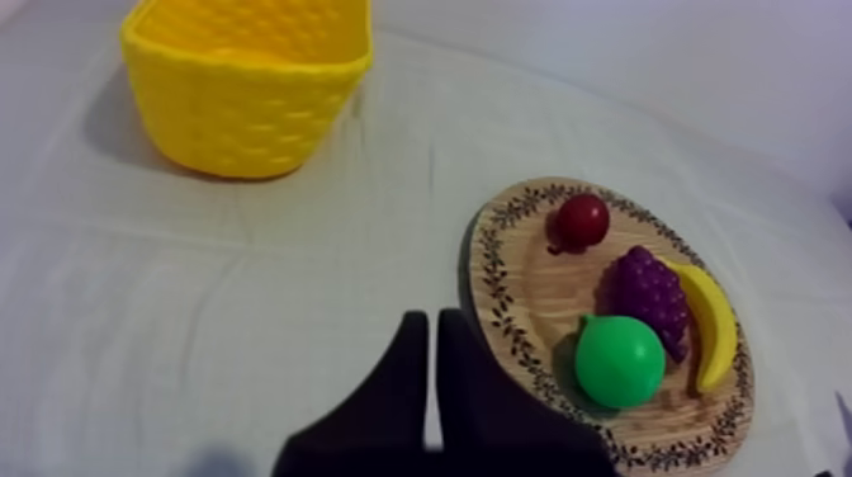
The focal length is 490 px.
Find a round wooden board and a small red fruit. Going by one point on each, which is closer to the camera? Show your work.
Round wooden board: pixel (519, 294), depth ~ 38.6 cm
Small red fruit: pixel (582, 221), depth ~ 42.9 cm
Comparison: 38.6 < 42.9
Closer to the camera: round wooden board
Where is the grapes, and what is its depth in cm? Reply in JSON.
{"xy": [648, 289], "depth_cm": 37.3}
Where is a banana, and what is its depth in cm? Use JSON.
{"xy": [710, 326], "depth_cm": 41.4}
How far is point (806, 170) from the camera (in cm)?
91.4
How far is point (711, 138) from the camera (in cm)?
83.3
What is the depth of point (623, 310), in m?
0.381
